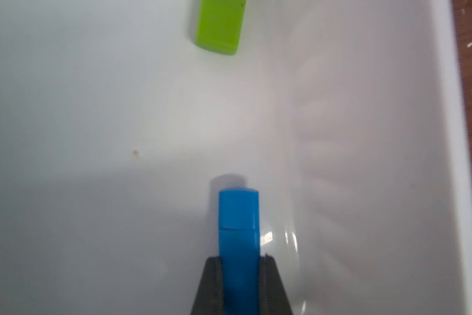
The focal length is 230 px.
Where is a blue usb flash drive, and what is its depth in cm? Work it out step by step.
Location: (239, 201)
Edges: (219, 254), (259, 253)
Size in pixels = sqrt((259 - 219)^2 + (254 - 253)^2) = 40 px
Actual size ≈ 1.5 cm
Distance from the camera = focal length * actual size / size in pixels = 230 * 1.5 / 40 = 8.6 cm
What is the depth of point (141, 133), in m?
0.10
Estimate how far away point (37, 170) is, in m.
0.09
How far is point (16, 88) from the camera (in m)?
0.09
